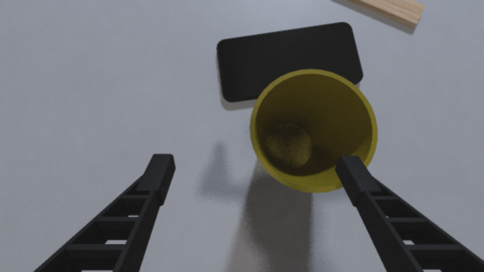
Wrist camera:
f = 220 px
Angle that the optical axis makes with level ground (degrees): 80
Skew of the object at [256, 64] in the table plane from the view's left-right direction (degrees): 8
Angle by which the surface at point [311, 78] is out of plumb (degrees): 7
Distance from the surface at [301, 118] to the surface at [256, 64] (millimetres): 75
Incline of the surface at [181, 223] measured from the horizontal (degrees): 0
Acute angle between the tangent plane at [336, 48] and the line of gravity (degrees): 90
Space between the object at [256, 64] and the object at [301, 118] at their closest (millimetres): 27
